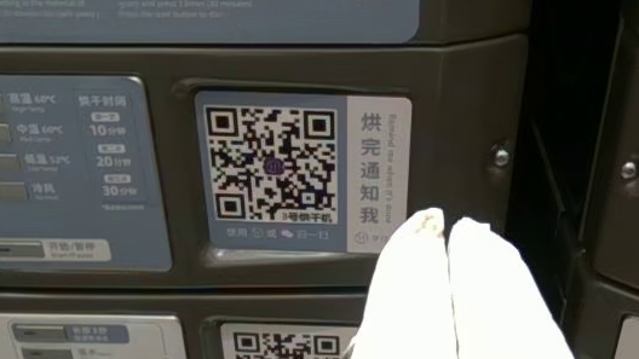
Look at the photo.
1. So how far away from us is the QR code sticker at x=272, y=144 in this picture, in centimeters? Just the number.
37.8
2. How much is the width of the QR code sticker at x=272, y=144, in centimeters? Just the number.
6.2
